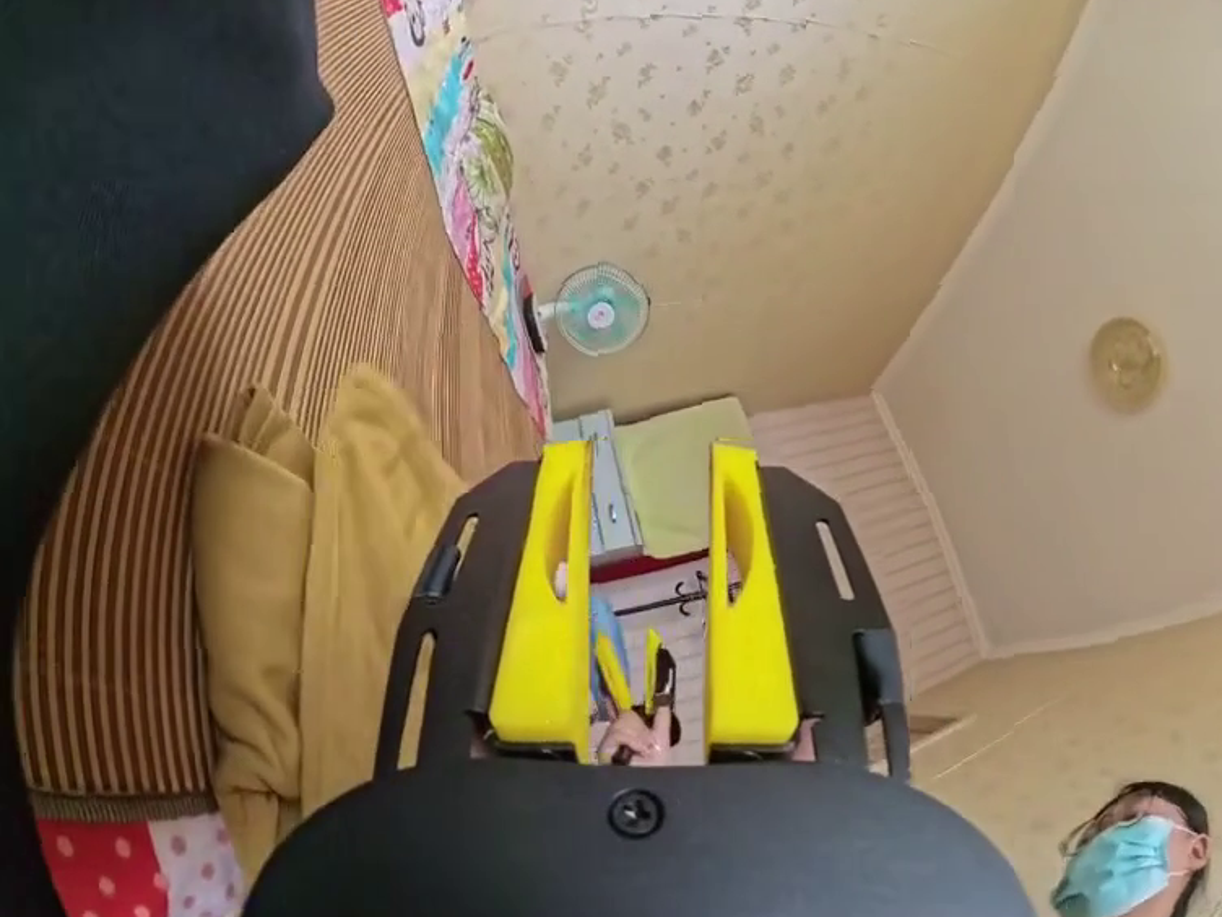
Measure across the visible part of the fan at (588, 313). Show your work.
True size ~ 35.2 cm
Edge pixels: (575, 273), (602, 355)
Size in the image = sqrt((602 - 575)**2 + (355 - 273)**2) = 86 px
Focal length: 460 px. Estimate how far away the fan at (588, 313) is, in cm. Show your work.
Depth = focal length * true size / size in the image = 460 * 35.2 / 86 = 188.3 cm
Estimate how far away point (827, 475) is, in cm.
330.5
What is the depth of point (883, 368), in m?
3.316
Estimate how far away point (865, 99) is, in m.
1.397
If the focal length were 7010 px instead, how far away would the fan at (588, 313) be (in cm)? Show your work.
Depth = focal length * true size / size in the image = 7010 * 35.2 / 86 = 2869.2 cm
